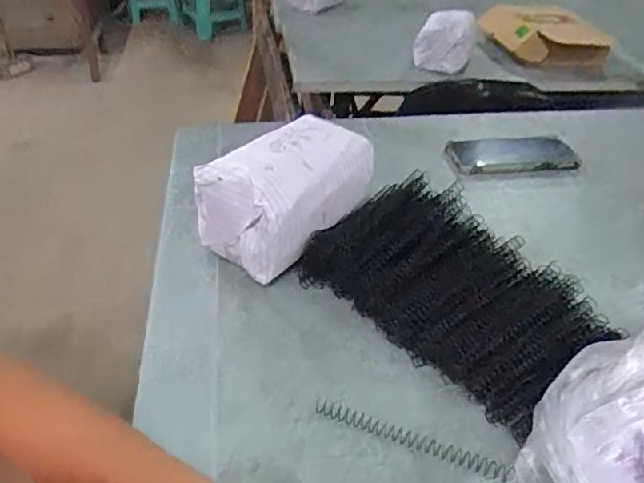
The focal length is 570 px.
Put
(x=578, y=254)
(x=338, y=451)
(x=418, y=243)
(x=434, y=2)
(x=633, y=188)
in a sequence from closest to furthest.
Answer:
1. (x=338, y=451)
2. (x=418, y=243)
3. (x=578, y=254)
4. (x=633, y=188)
5. (x=434, y=2)

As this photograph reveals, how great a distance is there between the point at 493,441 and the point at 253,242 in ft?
0.93

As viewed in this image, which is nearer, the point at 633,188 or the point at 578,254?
the point at 578,254

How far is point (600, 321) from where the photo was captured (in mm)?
523

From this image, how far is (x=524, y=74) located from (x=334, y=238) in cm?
131.6

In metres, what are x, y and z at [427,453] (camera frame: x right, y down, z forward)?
(0.081, 0.162, 0.432)

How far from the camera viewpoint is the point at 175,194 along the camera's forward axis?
29.21 inches

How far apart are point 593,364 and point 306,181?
297 mm

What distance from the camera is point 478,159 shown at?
2.701ft

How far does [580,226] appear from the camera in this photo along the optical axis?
2.337 feet

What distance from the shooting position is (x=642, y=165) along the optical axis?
800mm

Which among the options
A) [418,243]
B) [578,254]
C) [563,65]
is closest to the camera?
[418,243]

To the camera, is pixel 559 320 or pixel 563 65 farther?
pixel 563 65

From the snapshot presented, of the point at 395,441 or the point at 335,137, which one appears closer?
the point at 395,441

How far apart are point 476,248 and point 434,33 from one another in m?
1.15

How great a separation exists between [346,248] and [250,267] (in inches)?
3.98

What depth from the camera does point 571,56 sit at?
5.377 feet

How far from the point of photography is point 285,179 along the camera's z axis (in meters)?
0.56

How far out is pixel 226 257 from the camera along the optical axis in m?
0.61

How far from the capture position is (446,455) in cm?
43.0

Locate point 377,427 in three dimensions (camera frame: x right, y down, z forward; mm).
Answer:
(44, 148, 447)

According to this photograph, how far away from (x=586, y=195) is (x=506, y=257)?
271mm

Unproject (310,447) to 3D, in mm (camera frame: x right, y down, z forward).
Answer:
(-9, 160, 435)
